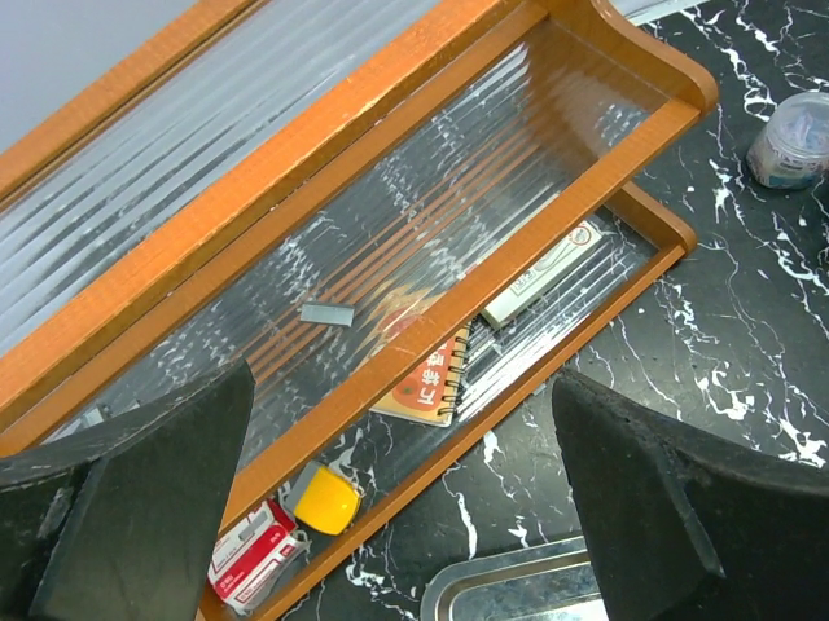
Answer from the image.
Q: How much further along its pointing direction must the tool tip go to reach the level of the notebook at column 424, row 397? (Unit: centimeters)
A: around 13.6 centimeters
Q: Tell me the sideways offset of the notebook at column 424, row 397 relative to the end effector. (Unit: centimeters)
A: right by 1.7 centimeters
